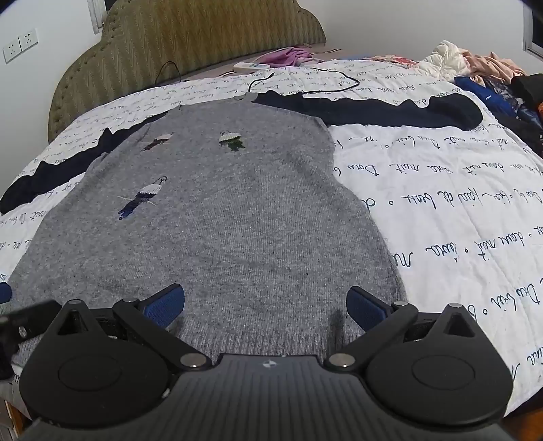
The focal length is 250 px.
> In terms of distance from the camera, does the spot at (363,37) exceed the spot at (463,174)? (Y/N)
Y.
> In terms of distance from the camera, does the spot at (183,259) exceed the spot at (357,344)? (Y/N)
Y.
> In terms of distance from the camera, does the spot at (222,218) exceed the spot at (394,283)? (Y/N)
Y.
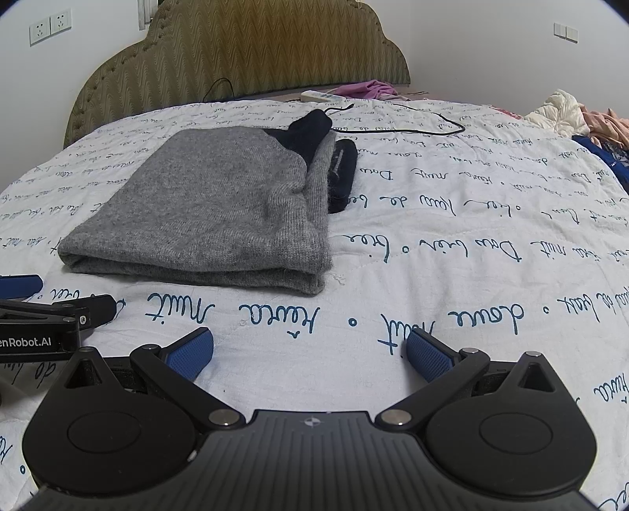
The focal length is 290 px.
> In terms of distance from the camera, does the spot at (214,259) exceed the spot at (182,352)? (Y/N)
Y.
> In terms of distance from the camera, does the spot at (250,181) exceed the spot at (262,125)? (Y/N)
N.
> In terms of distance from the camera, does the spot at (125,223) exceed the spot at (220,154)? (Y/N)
N.
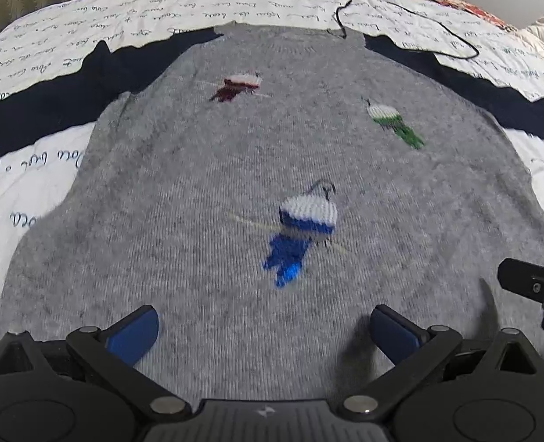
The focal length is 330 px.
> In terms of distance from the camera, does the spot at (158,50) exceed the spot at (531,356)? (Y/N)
Y.
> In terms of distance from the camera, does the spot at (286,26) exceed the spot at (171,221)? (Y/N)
Y.
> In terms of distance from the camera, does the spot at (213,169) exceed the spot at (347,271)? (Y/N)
Y.
